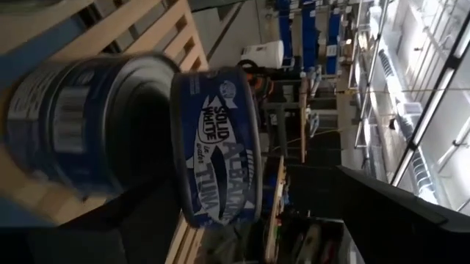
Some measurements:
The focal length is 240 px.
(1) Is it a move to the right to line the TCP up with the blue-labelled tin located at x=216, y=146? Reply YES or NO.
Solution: NO
